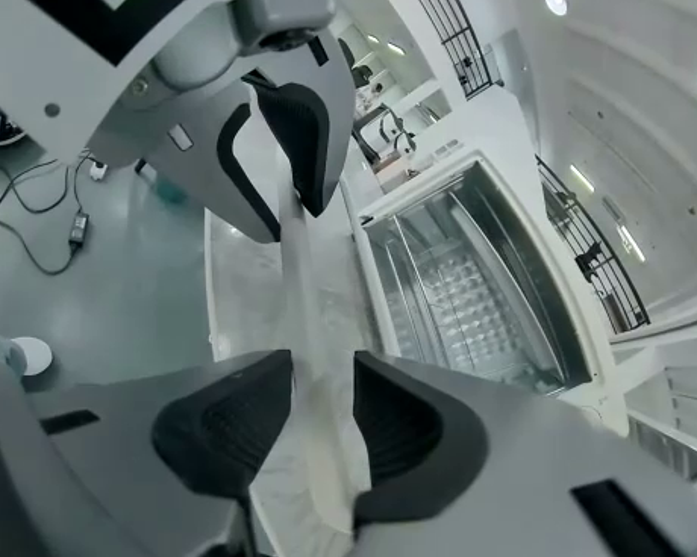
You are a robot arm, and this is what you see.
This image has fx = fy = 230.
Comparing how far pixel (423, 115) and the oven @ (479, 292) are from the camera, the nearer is the oven @ (479, 292).
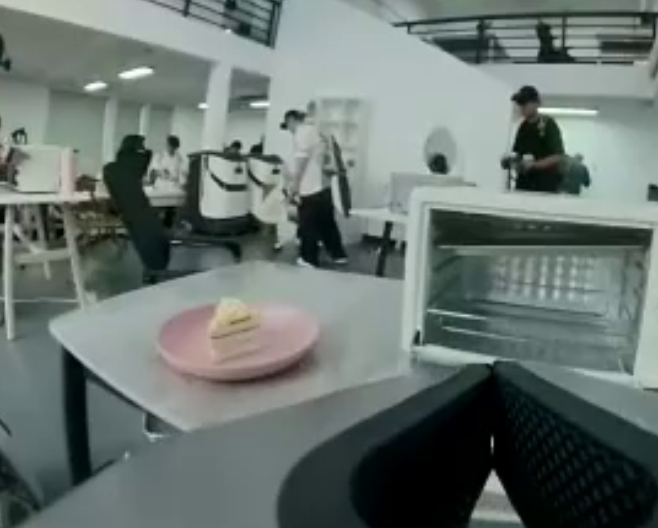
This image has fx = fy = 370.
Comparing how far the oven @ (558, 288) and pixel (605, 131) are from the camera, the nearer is the oven @ (558, 288).
